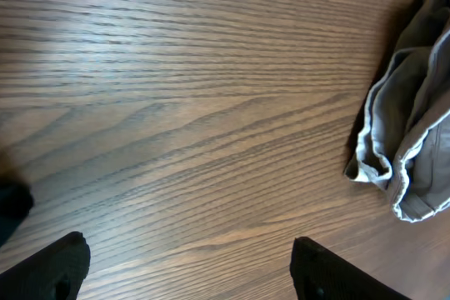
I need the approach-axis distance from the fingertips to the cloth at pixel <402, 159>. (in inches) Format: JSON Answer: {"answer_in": 6.6}
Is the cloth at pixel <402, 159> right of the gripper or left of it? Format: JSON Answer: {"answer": "right"}
